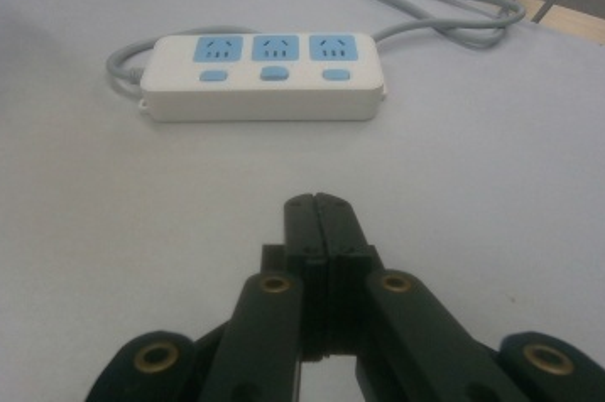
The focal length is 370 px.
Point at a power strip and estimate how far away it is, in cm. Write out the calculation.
Location: (293, 76)
Edges: (142, 77), (382, 77)
Size in the image = 382 − 142 = 240 px
Physical size ≈ 16.4 cm
Distance = focal length × physical size ÷ size in the image = 370 × 16.4 ÷ 240 = 25.3 cm
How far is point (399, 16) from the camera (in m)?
0.354
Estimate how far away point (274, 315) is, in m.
0.063
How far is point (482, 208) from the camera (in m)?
0.218
